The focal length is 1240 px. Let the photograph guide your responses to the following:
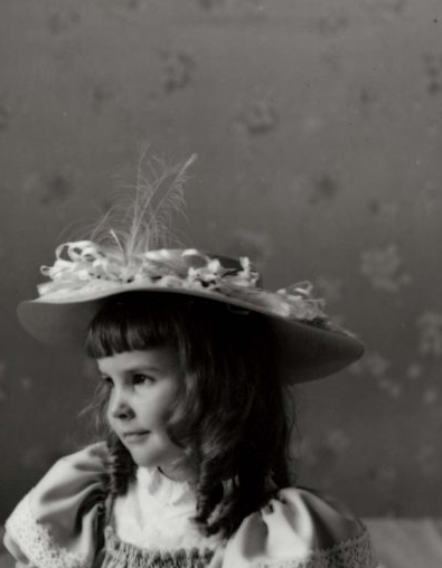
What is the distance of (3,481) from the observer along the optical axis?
5.66ft

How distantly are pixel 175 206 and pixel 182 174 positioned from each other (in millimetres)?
60

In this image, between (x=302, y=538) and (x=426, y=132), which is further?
(x=426, y=132)

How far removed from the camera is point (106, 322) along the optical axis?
1415 mm

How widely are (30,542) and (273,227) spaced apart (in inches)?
25.6

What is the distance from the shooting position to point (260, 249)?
6.07 feet

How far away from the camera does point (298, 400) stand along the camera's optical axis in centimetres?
181

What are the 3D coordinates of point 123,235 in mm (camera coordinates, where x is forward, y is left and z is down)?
(1538, 120, -60)

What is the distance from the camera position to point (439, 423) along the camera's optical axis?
2077 mm

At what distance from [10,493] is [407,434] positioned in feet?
2.41

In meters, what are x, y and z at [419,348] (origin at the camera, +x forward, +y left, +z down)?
(1.92, -0.31, 0.10)

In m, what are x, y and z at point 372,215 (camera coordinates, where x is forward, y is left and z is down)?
(1.99, -0.24, -0.11)

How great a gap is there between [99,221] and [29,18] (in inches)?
11.6

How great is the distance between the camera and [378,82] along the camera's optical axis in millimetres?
1814

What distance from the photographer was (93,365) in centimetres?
150

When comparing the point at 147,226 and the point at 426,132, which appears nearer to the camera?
the point at 147,226

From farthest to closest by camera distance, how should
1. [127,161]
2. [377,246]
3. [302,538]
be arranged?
[377,246], [127,161], [302,538]

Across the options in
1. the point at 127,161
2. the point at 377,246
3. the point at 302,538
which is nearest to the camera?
the point at 302,538

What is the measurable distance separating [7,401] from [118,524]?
35cm

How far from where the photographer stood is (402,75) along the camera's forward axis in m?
1.81

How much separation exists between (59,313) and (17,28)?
0.43 m

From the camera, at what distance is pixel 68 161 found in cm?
172
